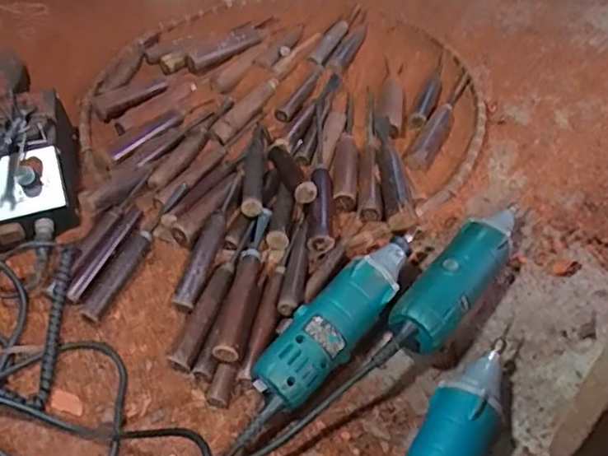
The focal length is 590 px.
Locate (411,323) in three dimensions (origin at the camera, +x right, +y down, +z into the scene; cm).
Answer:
(9.1, 8.1, 50.0)

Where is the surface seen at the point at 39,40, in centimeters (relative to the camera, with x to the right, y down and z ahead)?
(-38.6, -27.4, 86.2)

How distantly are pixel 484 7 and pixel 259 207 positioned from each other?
0.598 m

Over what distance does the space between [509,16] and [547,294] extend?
0.548 m

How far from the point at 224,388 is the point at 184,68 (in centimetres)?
46.7

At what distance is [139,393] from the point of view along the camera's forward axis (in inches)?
20.38

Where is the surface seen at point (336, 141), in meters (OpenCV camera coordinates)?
(0.039, -0.104, 0.709)

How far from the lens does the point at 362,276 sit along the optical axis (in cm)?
52.6

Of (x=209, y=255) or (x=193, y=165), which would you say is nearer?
(x=209, y=255)

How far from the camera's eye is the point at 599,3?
0.946m

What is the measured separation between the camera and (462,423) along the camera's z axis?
17.37 inches

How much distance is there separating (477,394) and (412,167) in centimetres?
29.9

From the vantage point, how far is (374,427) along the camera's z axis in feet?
1.616

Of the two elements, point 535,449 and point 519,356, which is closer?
point 535,449

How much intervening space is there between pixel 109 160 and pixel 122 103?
109mm

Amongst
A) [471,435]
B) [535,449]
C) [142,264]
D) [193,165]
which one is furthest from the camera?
[193,165]

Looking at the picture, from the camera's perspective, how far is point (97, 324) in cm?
55.6

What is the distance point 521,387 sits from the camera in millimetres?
518

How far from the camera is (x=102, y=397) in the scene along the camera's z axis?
51.6 cm

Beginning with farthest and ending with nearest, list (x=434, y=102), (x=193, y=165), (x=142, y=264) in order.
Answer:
(x=434, y=102), (x=193, y=165), (x=142, y=264)

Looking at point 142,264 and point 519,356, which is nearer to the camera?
point 519,356

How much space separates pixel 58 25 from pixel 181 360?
2.197 feet

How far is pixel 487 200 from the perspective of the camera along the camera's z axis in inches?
26.14
